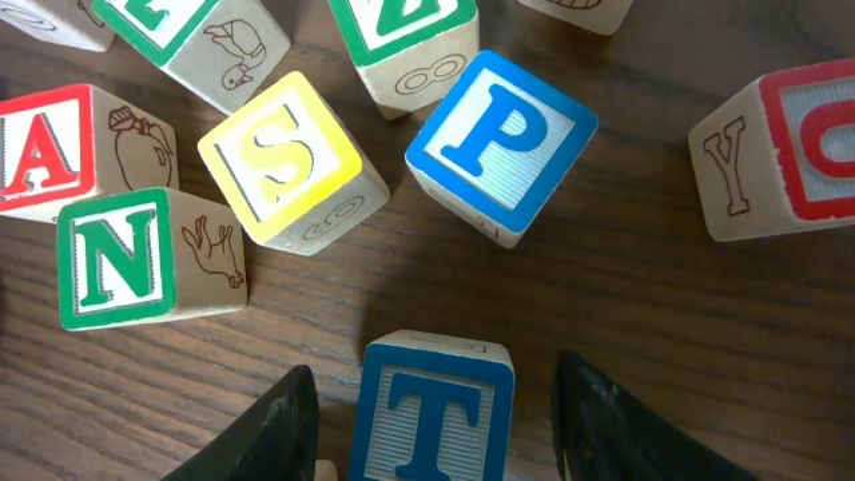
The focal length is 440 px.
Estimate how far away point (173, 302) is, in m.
0.10
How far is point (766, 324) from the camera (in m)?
0.10
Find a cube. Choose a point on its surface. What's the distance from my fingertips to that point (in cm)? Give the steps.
Where the fingertips would meet: at (422, 397), depth ≈ 9.5 cm
Cube: at (505, 134), depth ≈ 8.9 cm
Ahead = object depth - fingertip depth = 8.9 - 9.5 = -0.6 cm
Right of the fingertips ≈ 1.7 cm
Down from the fingertips ≈ -5.6 cm
Straight-line distance = √(ahead² + right² + down²) = √((-0.6)² + 1.7² + (-5.6)²) = 5.9 cm
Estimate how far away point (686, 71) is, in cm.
11.5
